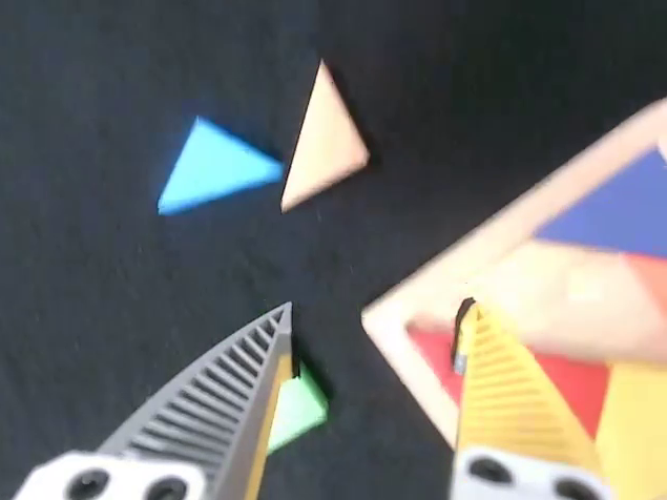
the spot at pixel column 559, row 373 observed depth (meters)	0.165
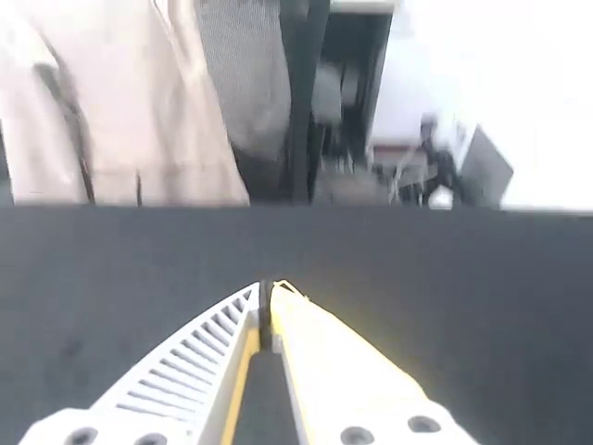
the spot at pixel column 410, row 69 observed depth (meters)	2.115
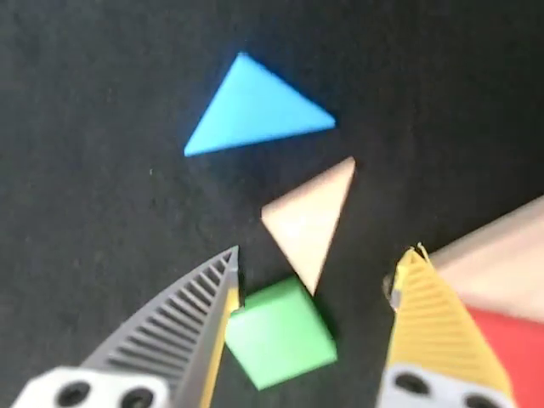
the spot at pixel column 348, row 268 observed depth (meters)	0.132
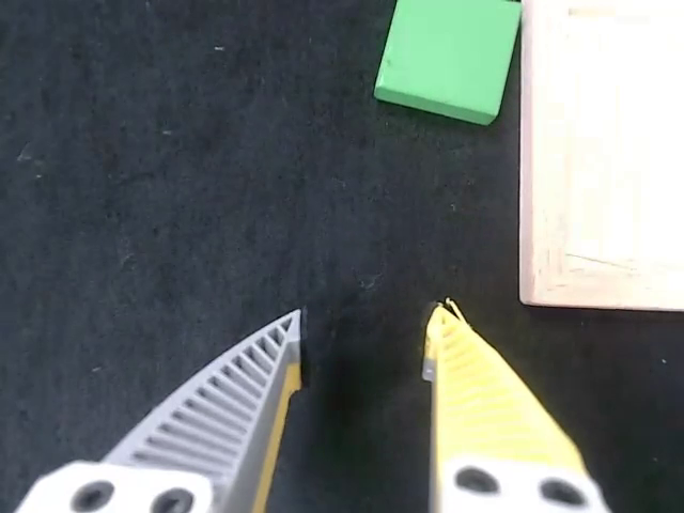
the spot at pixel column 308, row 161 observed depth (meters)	0.140
